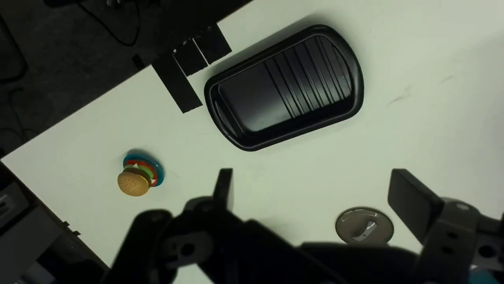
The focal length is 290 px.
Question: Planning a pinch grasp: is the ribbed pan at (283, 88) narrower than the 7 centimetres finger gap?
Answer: no

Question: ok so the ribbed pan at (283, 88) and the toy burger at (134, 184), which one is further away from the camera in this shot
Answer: the toy burger

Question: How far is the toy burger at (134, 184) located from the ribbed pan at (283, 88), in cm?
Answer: 38.9 centimetres

